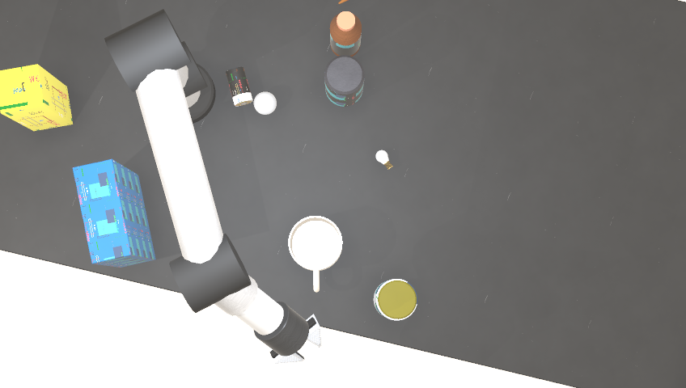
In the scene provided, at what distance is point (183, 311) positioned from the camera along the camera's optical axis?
8.469 feet

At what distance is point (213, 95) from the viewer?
1878mm

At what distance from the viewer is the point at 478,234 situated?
188.9cm

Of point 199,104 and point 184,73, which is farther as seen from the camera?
point 199,104

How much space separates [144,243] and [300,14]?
0.49 meters

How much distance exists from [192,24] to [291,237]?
1.379 feet

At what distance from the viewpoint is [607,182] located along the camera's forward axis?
1898 mm

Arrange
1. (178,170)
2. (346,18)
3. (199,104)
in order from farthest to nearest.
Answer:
1. (199,104)
2. (346,18)
3. (178,170)

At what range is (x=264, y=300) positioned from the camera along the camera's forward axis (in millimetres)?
1611

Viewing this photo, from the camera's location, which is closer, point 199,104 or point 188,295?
point 188,295

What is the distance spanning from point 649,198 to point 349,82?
1.850ft

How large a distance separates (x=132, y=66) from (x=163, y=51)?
1.83 inches

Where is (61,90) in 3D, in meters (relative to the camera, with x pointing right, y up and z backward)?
(-0.479, 0.175, -1.856)

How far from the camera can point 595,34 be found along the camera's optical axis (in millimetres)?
1922

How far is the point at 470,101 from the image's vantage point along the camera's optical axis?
6.267ft

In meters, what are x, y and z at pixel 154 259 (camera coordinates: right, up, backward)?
(-0.324, -0.113, -1.880)

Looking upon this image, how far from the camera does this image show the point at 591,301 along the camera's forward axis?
1879 mm
